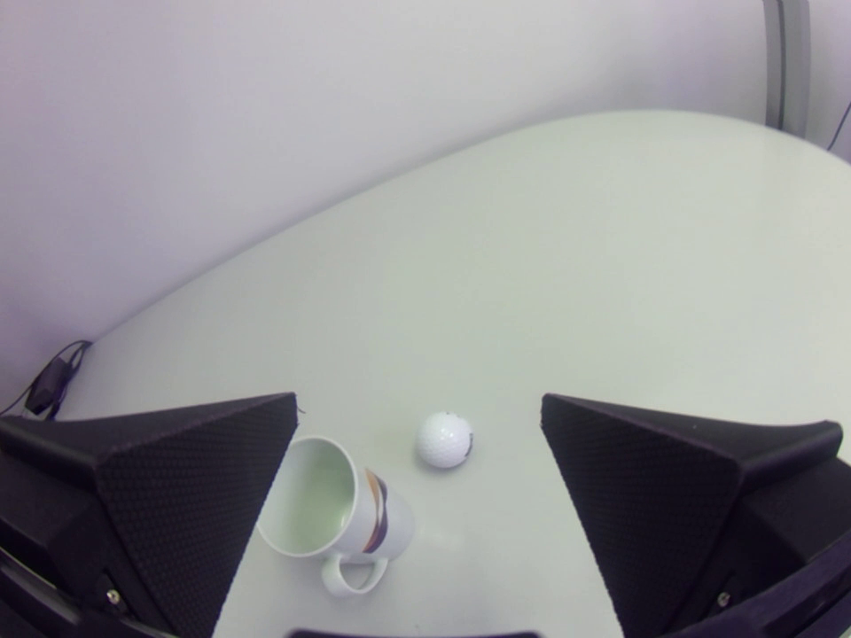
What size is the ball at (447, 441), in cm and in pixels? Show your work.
True size ≈ 4.0 cm
Opposite edges: (417, 441), (472, 441)
Apparent size = 472 - 417 = 55 px
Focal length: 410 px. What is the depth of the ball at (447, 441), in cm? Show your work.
Distance = focal length · true size / apparent size = 410 · 4.0 / 55 = 29.8 cm
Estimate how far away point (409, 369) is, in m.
0.376
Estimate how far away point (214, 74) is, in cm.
46.2
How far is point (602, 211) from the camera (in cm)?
40.7
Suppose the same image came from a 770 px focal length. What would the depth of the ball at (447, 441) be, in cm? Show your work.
Distance = focal length · true size / apparent size = 770 · 4.0 / 55 = 56.0 cm
